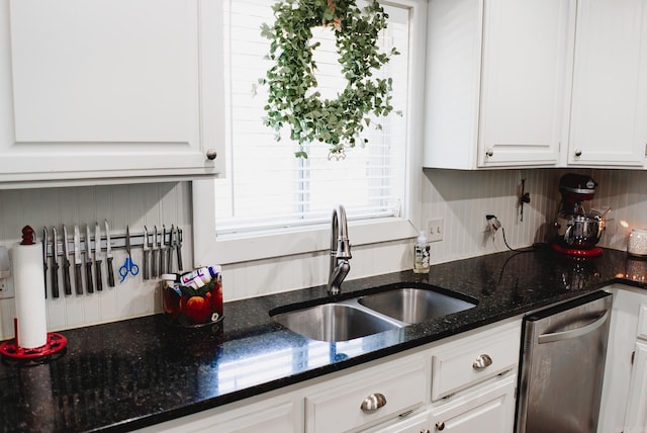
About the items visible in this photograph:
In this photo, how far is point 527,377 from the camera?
6.27 feet

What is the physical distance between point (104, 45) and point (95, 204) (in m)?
0.51

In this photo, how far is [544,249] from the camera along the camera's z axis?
2.83 metres

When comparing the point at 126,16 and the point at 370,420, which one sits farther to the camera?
the point at 370,420

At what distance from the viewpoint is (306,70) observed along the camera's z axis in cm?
183

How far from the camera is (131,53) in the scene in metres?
1.28

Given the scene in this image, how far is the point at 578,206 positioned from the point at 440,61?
1.15 m

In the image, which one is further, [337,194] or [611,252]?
[611,252]

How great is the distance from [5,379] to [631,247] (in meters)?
2.69

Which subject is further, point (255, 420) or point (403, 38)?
point (403, 38)

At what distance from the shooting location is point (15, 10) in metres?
1.13

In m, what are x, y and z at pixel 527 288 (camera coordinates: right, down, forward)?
(0.79, 0.28, 2.07)

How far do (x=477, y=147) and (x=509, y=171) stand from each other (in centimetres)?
66

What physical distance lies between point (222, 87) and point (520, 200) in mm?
1852

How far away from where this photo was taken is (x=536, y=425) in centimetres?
197

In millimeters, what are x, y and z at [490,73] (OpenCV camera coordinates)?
(644, -550, 2066)

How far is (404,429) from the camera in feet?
5.26

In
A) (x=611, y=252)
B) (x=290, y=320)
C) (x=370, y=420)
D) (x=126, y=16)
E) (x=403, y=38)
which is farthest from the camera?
(x=611, y=252)

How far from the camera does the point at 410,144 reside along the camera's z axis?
2279 millimetres

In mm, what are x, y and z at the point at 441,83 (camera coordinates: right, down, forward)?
(484, -546, 2205)

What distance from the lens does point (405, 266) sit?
2.34 metres

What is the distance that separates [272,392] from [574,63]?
1954mm

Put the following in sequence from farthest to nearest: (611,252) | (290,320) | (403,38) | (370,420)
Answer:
(611,252), (403,38), (290,320), (370,420)
